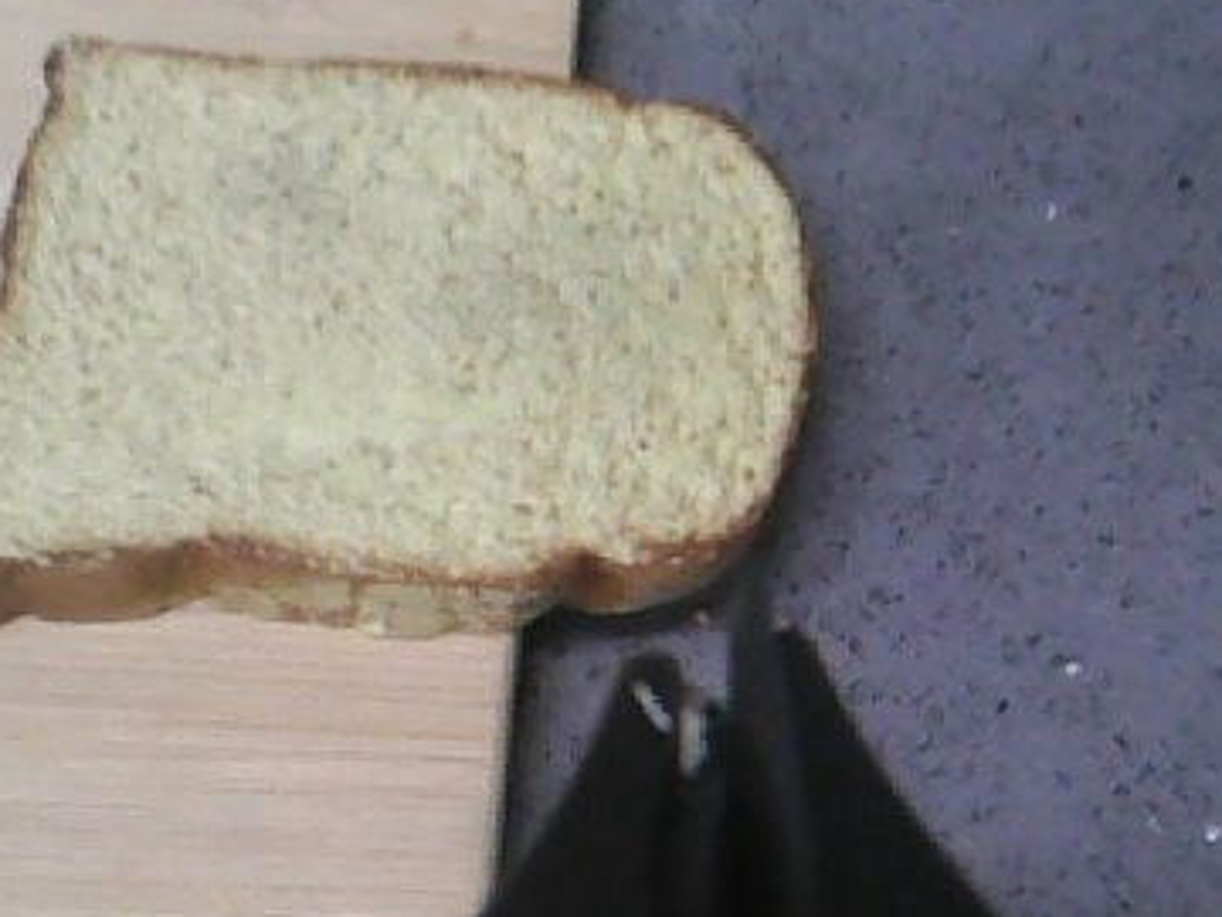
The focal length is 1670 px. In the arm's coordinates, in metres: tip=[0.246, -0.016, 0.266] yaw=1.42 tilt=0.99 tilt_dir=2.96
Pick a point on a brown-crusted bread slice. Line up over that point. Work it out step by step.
Brown-crusted bread slice: pixel (347, 341)
Where the gripper would land: below the picture
Error right in the picture ≈ -0.056 m
Error up in the picture ≈ 0.124 m
Picture right, in the arm's axes = (cos(yaw), sin(yaw)) = (cos(1.42), sin(1.42)) = (0.150, 0.989)
Picture up, in the arm's axes = (-sin(yaw), cos(yaw)) = (-0.989, 0.150)
Move = error right × picture right + error up × picture up = -0.056 × (0.150, 0.989) + 0.124 × (-0.989, 0.150) = (-0.131, -0.037) m
Target = tip + move = (0.246, -0.016) + (-0.131, -0.037) = (0.115, -0.053) m
Distance to move = √((-0.131)² + (-0.037)²) = 0.136 m
Already lined up (within 0.02 m)? 0.136 ≥ 0.02, so no
